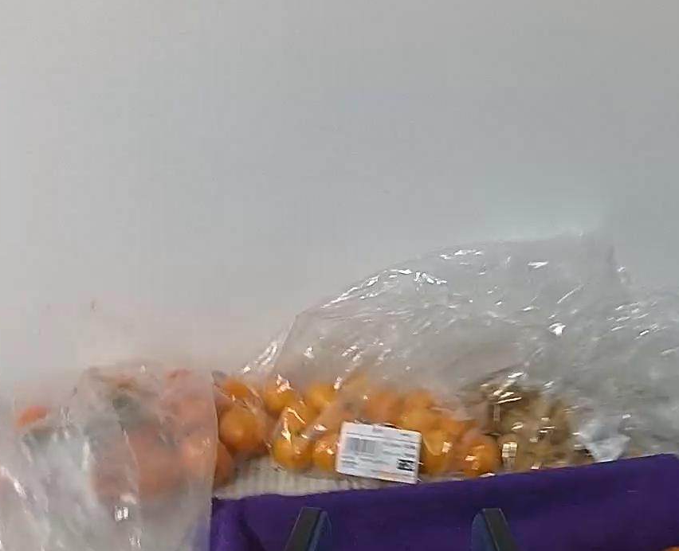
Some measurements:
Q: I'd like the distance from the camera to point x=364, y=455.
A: 321 mm
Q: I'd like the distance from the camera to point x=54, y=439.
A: 265 mm
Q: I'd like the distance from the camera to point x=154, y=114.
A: 348 mm
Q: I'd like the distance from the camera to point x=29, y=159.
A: 349 mm
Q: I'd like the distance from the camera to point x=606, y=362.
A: 352 mm
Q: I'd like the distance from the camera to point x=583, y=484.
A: 280 mm
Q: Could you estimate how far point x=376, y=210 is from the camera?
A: 384 mm
